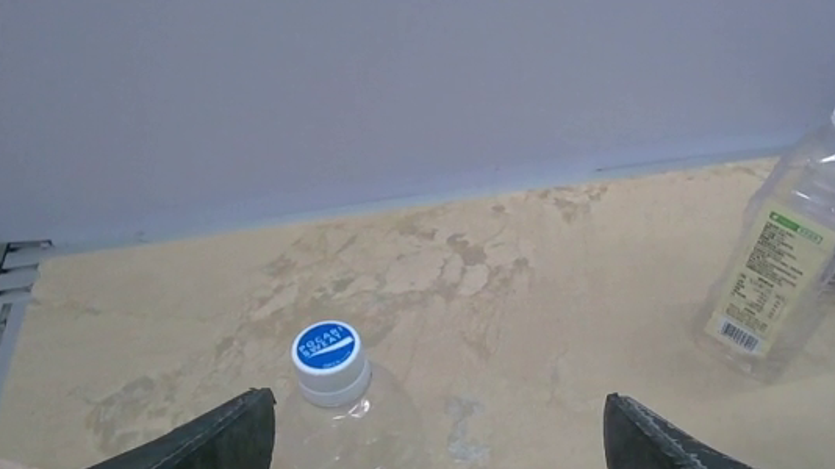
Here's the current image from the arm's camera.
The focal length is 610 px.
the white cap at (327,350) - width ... 2.9 centimetres
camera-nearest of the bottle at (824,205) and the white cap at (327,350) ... the white cap
